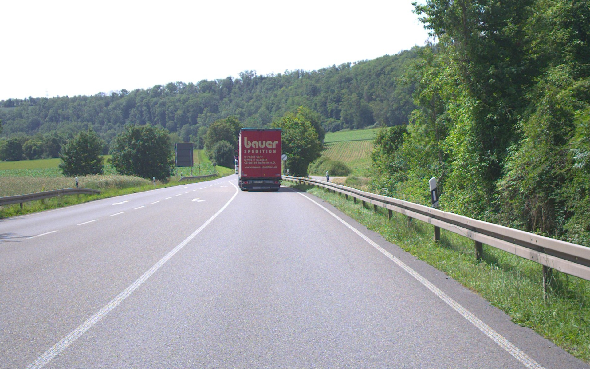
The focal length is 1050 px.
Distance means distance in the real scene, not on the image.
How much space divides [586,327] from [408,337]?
1.57 metres

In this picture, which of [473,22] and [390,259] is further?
[473,22]

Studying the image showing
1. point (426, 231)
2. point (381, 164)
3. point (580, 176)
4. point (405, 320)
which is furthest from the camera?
point (381, 164)

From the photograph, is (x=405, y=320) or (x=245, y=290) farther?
(x=245, y=290)

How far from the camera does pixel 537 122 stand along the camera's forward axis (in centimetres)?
2705

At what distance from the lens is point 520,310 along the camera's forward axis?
35.6ft

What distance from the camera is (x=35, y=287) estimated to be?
44.0 ft

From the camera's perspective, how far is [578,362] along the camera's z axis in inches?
329

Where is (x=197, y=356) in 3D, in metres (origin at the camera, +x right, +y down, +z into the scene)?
(-0.77, 1.41, 8.50)

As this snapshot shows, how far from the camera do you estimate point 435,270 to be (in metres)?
15.8

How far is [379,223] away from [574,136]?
17.7 feet

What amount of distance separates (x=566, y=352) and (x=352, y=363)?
6.31 feet

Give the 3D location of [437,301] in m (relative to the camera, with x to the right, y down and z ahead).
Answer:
(1.65, 1.37, 12.02)

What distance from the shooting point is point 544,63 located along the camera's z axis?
30.9 meters

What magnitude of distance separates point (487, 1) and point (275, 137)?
3550cm

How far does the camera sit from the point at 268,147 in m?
65.2

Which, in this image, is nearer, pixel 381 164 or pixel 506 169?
pixel 506 169

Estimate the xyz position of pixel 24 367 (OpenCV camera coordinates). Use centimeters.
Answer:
(-205, 141, 803)

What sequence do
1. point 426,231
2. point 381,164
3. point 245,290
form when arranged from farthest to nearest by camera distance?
point 381,164 > point 426,231 > point 245,290

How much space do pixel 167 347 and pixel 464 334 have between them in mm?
2795

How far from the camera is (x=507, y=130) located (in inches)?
1186

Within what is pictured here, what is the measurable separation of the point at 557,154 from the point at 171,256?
1221 centimetres

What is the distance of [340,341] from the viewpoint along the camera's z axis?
30.4ft
